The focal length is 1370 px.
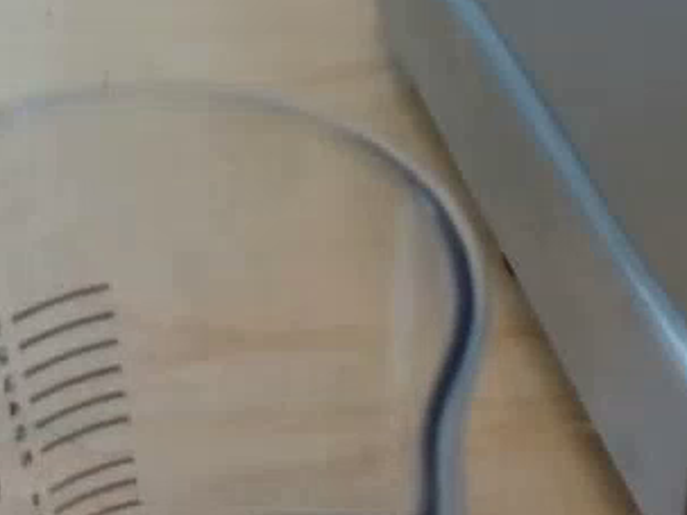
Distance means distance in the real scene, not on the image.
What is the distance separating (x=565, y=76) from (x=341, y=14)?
0.141 meters

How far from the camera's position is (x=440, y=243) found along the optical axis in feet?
0.376

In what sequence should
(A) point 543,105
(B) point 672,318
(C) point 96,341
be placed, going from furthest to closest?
(A) point 543,105 > (B) point 672,318 > (C) point 96,341

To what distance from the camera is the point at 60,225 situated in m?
0.128

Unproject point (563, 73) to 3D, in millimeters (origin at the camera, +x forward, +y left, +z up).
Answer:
(224, -35, 30)

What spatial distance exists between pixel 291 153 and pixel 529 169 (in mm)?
119

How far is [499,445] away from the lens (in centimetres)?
24.2

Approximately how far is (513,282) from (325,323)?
142 millimetres

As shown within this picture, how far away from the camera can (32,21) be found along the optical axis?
353 mm

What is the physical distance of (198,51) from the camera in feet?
1.123

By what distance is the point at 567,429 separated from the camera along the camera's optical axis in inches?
9.63

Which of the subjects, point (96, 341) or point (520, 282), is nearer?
point (96, 341)

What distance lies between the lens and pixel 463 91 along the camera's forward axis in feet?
0.872

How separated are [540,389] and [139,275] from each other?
0.132 meters

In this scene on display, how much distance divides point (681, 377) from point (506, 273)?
86 millimetres

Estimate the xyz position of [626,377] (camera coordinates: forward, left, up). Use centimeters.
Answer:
(20.7, -4.1, -1.8)

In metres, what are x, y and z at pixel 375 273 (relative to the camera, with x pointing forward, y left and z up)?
(0.122, -0.003, -0.001)

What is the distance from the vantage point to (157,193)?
12.9 centimetres

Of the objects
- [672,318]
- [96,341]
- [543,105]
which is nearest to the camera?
[96,341]

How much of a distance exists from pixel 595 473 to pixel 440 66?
3.47 inches

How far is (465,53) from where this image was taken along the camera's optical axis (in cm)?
26.3

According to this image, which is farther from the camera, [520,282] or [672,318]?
[520,282]

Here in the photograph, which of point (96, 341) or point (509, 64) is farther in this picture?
point (509, 64)
